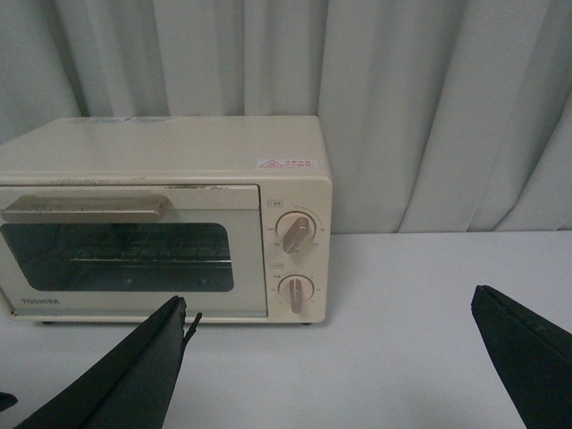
the depth at the table seen at <429, 295>? Report lengths in m.
0.475
If I'm looking through this camera, how far away is the point at <130, 385>? Report lengths in m.
0.071
Out of the point at <407, 141> and the point at <100, 215>, which one is the farther away?
point at <407, 141>
So how far away from us is the point at <255, 90> in this picture? Report lengths in m.
0.454
Which is closer to the camera if you compare the point at <530, 220> and the point at <424, 309>?
point at <424, 309>
